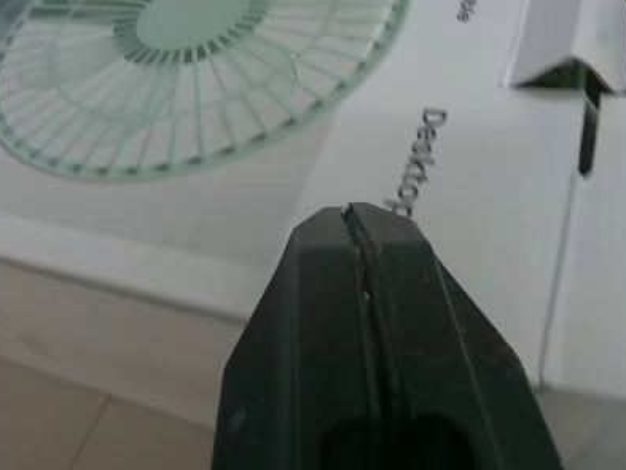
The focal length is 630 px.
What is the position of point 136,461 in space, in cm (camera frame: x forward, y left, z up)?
(18.4, 5.1, -6.4)

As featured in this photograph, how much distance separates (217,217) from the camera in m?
0.12

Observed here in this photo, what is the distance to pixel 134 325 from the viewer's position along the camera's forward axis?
0.426 ft

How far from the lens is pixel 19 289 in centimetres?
13.8

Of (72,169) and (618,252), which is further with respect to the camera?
(72,169)

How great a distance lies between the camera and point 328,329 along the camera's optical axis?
6.6cm

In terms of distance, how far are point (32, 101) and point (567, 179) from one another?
125mm

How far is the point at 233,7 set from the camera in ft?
0.52

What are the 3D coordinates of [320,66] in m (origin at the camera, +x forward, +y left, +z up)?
(0.140, -0.002, 0.038)

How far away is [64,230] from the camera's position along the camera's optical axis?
0.13 m

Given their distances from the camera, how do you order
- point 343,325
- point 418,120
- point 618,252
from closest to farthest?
1. point 343,325
2. point 618,252
3. point 418,120

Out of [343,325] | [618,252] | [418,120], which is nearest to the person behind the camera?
[343,325]

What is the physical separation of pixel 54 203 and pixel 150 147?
23 mm

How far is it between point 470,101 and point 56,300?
0.10m

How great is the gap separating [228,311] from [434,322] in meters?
0.05

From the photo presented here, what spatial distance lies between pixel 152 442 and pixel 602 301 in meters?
0.14

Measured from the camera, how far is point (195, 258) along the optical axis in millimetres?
116

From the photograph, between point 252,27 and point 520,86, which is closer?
point 520,86

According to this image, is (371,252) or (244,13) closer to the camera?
(371,252)

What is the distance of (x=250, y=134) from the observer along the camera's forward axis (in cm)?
13.2

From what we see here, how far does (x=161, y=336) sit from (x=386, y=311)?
0.07m

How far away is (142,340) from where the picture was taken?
0.446 feet

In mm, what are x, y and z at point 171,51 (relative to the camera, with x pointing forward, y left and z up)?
(153, 35, 46)
